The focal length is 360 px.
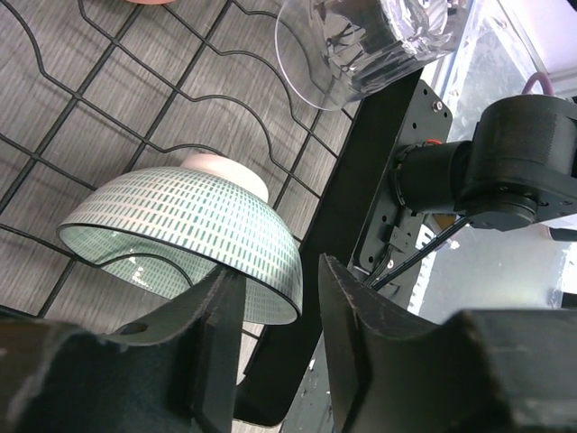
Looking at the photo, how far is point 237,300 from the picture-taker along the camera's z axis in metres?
0.12

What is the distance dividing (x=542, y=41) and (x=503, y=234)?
0.912ft

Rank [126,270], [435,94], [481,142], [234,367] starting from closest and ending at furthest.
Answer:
[234,367] → [126,270] → [481,142] → [435,94]

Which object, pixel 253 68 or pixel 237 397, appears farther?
pixel 253 68

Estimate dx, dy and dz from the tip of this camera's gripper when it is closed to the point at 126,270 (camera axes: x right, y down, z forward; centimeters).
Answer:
(-8.6, 1.0, 4.5)

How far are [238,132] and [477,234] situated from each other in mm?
336

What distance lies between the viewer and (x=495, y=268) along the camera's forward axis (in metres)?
0.46

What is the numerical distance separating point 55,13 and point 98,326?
168 millimetres

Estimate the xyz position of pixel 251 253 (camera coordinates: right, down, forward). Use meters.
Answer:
(-0.014, 0.013, 0.127)

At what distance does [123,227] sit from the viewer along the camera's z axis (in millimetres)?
115

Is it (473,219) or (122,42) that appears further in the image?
(473,219)

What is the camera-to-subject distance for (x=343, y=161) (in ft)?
0.87

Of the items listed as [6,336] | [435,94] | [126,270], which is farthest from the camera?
[435,94]

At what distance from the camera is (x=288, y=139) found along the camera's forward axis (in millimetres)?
271

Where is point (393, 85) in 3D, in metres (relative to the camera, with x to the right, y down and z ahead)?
(0.079, -0.101, 0.267)

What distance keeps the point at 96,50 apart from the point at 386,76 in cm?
16.7

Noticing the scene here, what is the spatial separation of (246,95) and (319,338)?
17.0cm

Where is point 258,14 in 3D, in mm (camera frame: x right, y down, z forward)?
(-22, -146, 252)

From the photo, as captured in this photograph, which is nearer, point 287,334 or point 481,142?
point 287,334

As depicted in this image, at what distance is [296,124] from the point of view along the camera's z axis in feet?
0.90

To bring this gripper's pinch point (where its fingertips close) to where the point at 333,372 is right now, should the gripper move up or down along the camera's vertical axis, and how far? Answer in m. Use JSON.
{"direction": "down", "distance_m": 0.028}

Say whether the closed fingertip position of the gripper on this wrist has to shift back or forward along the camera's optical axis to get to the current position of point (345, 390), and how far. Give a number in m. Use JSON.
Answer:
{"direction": "back", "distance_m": 0.063}

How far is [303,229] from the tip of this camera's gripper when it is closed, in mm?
134

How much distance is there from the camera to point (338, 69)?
0.21m

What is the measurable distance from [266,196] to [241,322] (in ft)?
0.24

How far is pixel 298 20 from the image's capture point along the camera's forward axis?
21.9 cm

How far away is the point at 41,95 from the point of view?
0.585 ft
